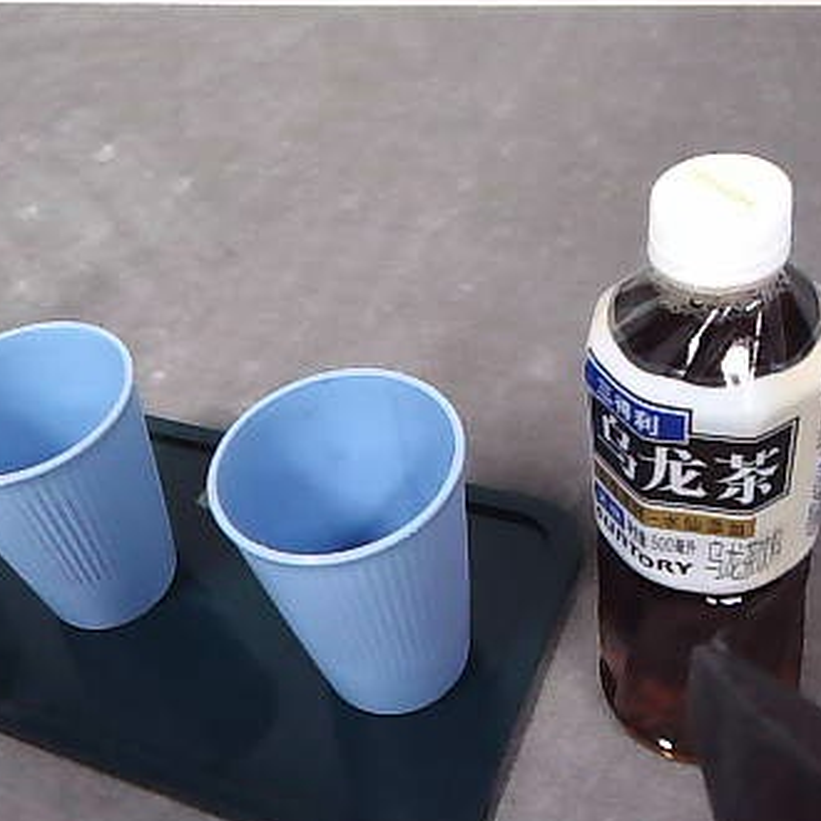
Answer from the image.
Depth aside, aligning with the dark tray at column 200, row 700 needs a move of 5.2 cm left and 18.1 cm down.
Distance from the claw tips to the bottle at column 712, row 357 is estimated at 16.7 cm.
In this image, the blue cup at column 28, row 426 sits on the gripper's left.
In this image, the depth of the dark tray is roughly 42.3 cm.
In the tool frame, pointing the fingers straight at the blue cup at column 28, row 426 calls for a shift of 12.3 cm left and 9.2 cm down.
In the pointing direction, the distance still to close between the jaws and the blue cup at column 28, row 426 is 30.9 cm.
